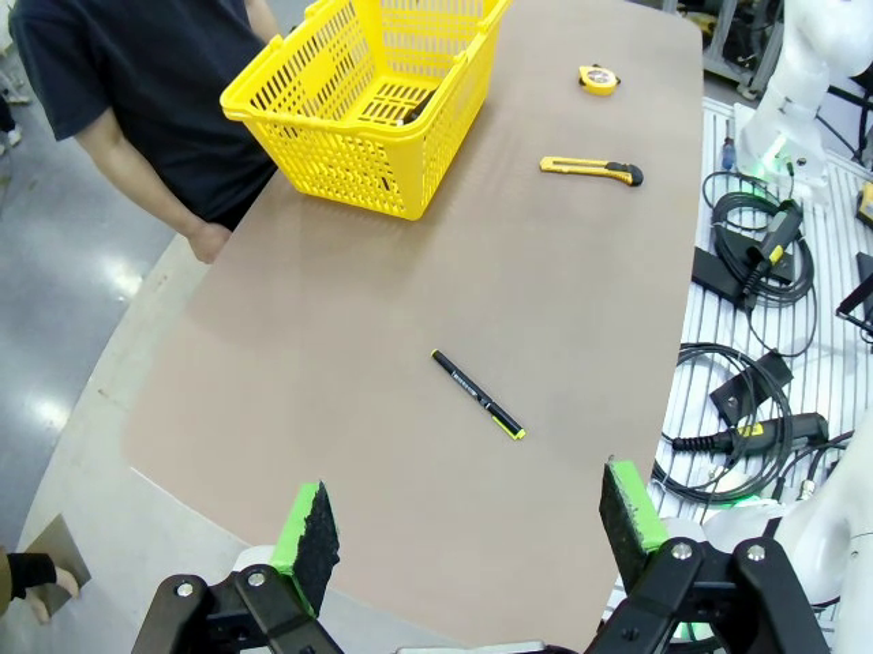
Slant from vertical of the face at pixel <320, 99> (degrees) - 7 degrees
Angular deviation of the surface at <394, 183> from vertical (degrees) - 8 degrees
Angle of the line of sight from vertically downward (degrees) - 26 degrees
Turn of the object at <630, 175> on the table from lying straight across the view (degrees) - 12 degrees
